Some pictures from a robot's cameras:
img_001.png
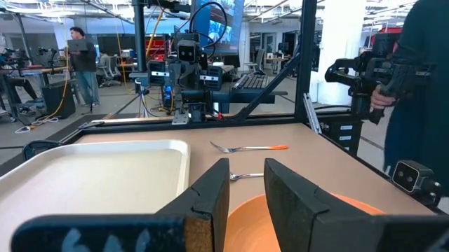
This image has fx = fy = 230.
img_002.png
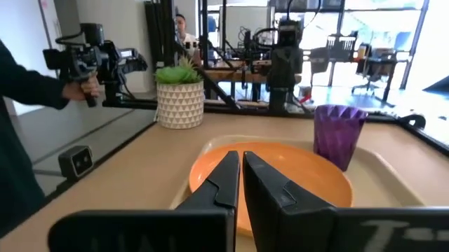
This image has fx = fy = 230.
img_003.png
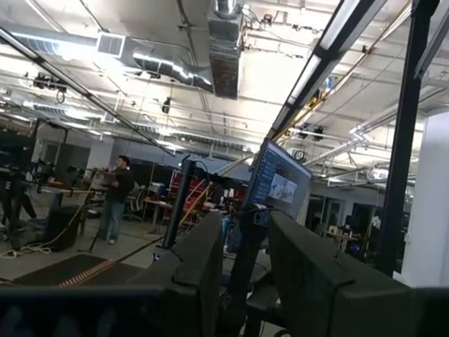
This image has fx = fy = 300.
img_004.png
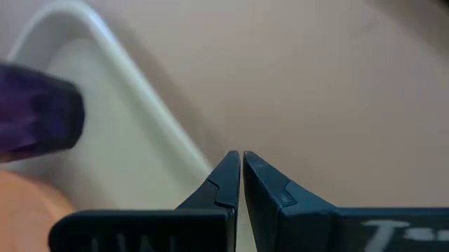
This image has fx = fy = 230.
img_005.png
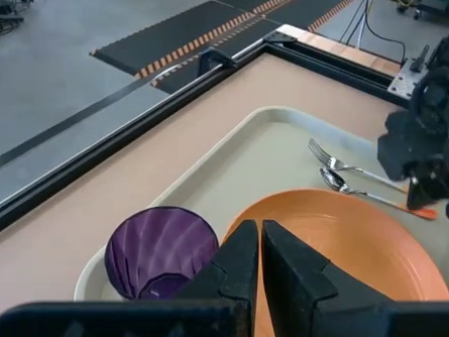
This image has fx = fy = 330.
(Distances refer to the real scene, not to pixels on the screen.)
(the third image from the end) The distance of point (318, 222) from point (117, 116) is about 4319 mm.
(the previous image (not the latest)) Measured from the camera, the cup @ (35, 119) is 164 mm away.
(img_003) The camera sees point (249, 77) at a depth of 4157 mm.
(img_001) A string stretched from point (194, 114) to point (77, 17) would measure 5454 mm.
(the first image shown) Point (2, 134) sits 3069 mm from the camera.
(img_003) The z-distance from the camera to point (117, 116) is 5817 mm.
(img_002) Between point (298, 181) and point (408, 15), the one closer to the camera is point (298, 181).
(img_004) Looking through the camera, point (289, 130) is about 131 mm away.
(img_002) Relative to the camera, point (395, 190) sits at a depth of 370 mm.
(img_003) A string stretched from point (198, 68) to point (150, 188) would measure 2991 mm.
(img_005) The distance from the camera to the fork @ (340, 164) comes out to 557 mm.
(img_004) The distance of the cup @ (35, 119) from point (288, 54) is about 182 mm.
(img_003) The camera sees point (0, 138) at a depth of 4011 mm.
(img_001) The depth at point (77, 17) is 4704 mm.
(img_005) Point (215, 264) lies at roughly 72 mm from the camera.
